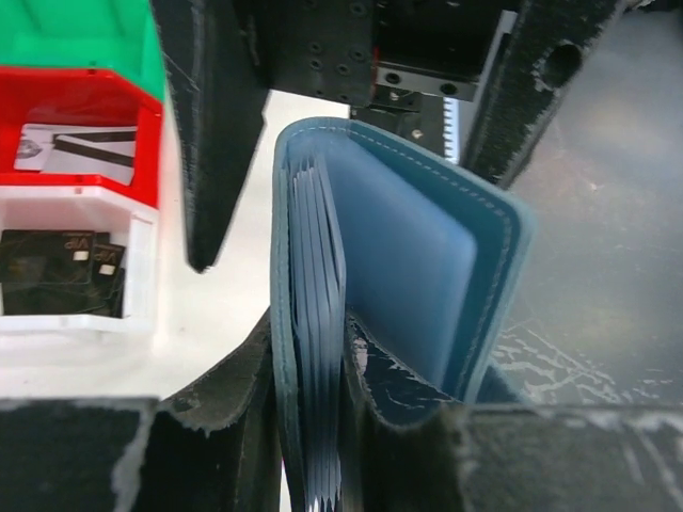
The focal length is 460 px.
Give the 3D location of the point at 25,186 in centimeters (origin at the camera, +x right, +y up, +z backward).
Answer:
(-26.1, 5.8, -36.5)

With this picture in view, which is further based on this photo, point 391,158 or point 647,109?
point 647,109

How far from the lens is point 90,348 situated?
1.328 ft

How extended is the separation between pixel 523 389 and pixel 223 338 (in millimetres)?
299

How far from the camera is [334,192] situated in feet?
0.43

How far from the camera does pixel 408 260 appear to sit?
0.12m

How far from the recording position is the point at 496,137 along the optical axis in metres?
0.11

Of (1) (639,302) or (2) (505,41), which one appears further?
(1) (639,302)

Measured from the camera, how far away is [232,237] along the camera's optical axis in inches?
18.33

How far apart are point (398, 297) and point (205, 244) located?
6.4 cm

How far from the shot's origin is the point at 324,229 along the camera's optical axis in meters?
0.11

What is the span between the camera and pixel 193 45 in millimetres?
119

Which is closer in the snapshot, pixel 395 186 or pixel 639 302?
pixel 395 186

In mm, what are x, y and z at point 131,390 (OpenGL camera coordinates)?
(-187, -120, -400)

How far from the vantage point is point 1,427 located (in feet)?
0.11

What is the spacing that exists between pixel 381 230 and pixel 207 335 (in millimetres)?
345

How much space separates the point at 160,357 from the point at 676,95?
2.403 ft

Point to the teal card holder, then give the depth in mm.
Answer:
(402,245), 118 mm
